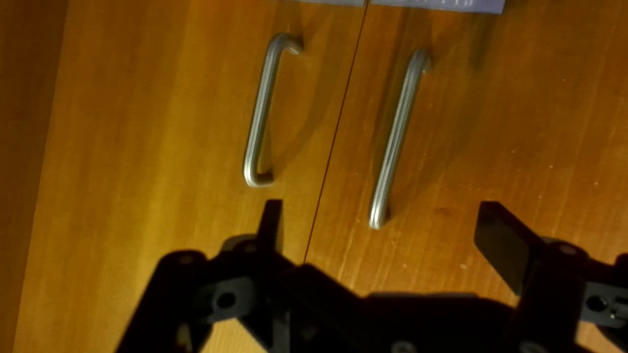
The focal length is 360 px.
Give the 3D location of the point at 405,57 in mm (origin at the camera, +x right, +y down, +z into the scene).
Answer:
(56, -73, 221)

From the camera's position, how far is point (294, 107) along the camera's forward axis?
25.2 centimetres

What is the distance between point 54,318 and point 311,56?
14.04 inches

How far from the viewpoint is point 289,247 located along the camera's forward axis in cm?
25.4

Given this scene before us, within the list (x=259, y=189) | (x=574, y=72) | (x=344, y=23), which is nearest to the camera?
(x=574, y=72)

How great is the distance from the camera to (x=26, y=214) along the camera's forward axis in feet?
1.189

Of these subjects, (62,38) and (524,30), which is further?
(62,38)

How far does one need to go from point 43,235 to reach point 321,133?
314 mm

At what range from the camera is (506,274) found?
13.7 centimetres

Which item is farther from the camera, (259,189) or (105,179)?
(105,179)

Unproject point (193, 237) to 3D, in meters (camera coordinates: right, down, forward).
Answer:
(-0.097, 0.049, 0.288)

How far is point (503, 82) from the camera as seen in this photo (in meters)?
0.201

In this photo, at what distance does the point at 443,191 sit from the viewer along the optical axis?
213 millimetres

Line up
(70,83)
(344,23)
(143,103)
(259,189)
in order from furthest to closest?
(70,83) → (143,103) → (259,189) → (344,23)

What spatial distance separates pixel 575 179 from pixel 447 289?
91mm

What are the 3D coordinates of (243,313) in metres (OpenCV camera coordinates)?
(-0.023, 0.044, 0.116)

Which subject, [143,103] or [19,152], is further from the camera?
[19,152]

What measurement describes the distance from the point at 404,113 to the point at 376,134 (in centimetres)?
4.0

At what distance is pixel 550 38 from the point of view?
0.630ft

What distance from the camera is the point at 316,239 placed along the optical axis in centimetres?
24.5

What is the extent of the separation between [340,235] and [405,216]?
44mm

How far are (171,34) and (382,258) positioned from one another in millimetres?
242

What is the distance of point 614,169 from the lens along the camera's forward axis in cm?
18.2
